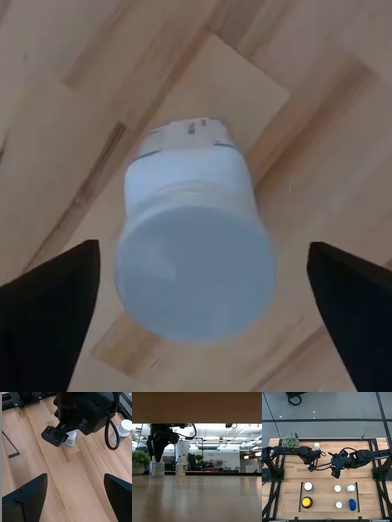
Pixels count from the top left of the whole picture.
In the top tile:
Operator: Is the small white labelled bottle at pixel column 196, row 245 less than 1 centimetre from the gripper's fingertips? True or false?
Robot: false
